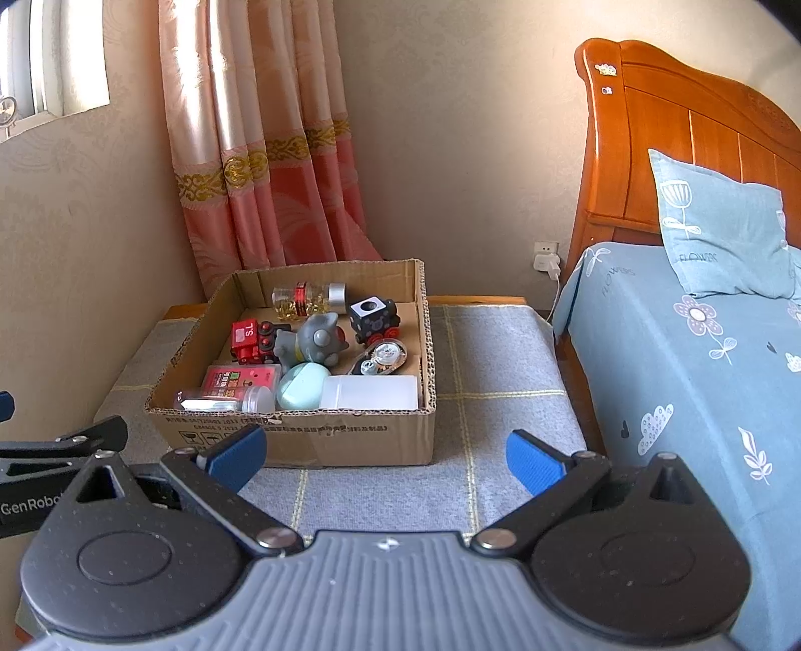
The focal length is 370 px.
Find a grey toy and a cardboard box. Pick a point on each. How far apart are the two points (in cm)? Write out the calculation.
Grey toy: at (318, 342), depth ≈ 36.4 cm
Cardboard box: at (321, 437), depth ≈ 28.4 cm
Gap in the image plane ≈ 7.6 cm
Depth gap = 36.4 − 28.4 = 8.0 cm
Distance = √(gap in the image plane² + depth gap²) = √(7.6² + 8.0²) = 11.0 cm
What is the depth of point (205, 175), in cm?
48.5
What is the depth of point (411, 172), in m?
1.024
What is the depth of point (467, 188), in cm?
104.9
